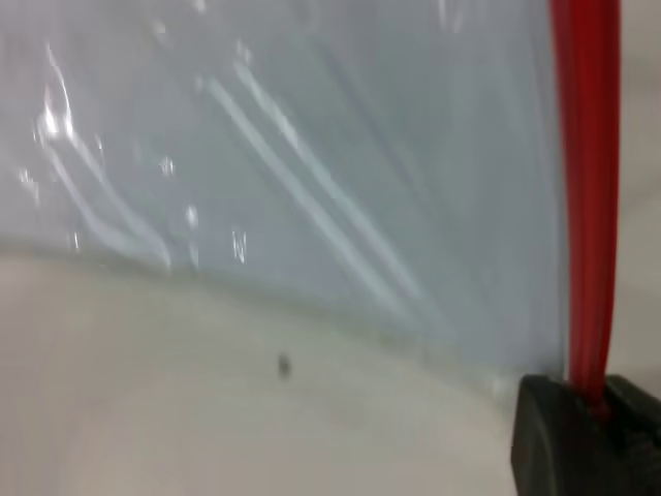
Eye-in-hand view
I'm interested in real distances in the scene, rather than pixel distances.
- Please estimate how far the point at (564, 427) lies from the point at (583, 414). Tell me briefly.
- 0.7 cm or so.
- Need depth of the point at (286, 444) from the camera. Tell me briefly.
- Somewhere near 18.1 cm.
- Tell me the distance from the viewpoint to the point at (590, 472). Answer in a sentence.
- I'd say 9.2 cm.
- Could you work out the distance between the point at (590, 472) and the point at (524, 399)? Tell me briefly.
- Roughly 2.8 cm.
- What's the distance to the point at (547, 433) from the camera position? Answer in a sentence.
- It's about 10.3 cm away.
- What's the distance from my viewpoint to the point at (524, 399)? Tell me briefly.
- 12.0 cm or so.
